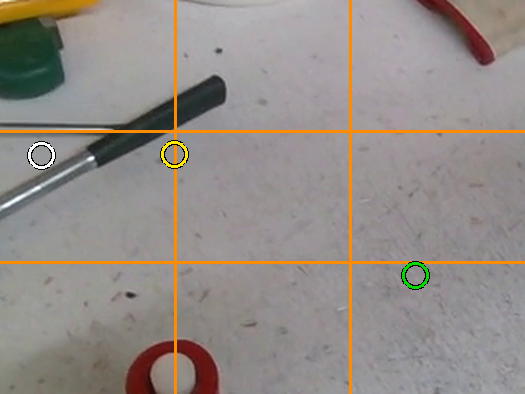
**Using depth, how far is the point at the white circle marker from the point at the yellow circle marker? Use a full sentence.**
The distance from the point at the white circle marker to the point at the yellow circle marker is 6.7 cm.

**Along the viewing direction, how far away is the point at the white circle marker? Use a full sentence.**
The scene depth at the point at the white circle marker is 34.7 cm.

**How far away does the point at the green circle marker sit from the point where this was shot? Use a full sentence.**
From where the picture was taken, the point at the green circle marker is about 30.9 cm away.

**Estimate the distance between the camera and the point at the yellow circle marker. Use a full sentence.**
Looking through the camera, the point at the yellow circle marker is about 35.0 cm away.

